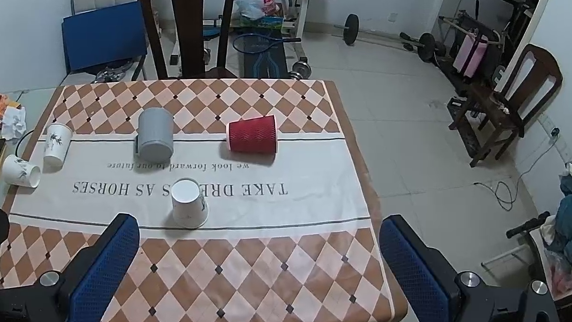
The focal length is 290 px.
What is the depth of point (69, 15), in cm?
118.6
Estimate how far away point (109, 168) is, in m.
0.584
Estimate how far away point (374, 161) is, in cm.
157.5
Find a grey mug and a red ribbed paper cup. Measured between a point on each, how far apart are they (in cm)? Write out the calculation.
Grey mug: pixel (155, 139), depth: about 56.0 cm
Red ribbed paper cup: pixel (254, 135), depth: about 60.4 cm
Offset across the image: about 20.0 cm
Depth offset = 60.4 - 56.0 = 4.4 cm
Straight-line distance = sqrt(offset across the image^2 + depth offset^2) = sqrt(20.0^2 + 4.4^2) = 20.5 cm
